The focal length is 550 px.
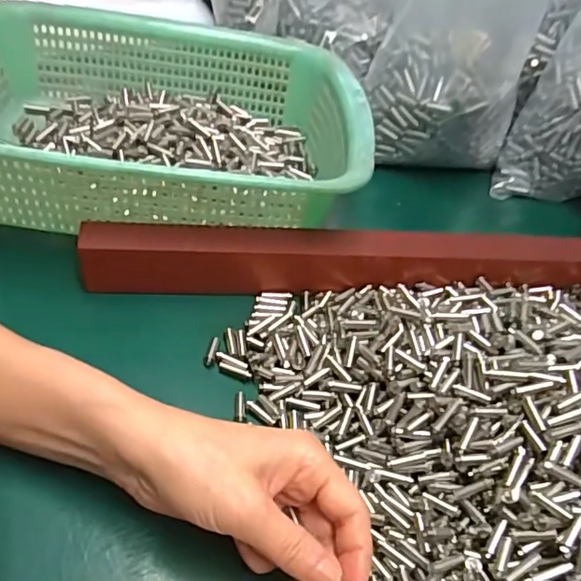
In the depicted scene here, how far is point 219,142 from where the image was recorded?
44.3 cm

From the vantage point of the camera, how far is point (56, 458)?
0.831ft

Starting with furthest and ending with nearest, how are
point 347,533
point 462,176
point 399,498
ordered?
point 462,176, point 399,498, point 347,533

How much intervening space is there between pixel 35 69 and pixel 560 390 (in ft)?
1.552

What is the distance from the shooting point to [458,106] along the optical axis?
1.544 feet

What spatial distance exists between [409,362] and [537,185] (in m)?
0.283

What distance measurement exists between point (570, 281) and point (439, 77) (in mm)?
191

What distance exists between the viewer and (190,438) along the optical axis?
0.737 ft

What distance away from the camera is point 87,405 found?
234mm

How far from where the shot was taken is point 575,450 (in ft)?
0.883

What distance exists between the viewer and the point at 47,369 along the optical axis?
0.808ft

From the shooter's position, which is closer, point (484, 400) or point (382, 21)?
point (484, 400)

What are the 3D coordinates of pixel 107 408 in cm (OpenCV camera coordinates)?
(-8.0, 5.3, 23.1)

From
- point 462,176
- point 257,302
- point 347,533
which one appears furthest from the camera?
point 462,176

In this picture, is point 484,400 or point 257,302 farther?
point 257,302

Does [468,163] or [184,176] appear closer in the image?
[184,176]

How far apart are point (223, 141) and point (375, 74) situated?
151 millimetres

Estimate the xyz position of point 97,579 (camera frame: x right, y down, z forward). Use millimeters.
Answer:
(-91, 136, 232)

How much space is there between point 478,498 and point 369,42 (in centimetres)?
42.1

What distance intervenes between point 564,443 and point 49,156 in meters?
0.317

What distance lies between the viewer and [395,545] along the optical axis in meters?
0.258

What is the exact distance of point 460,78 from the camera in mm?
482

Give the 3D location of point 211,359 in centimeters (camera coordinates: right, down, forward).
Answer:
(-5.0, 4.6, 33.6)
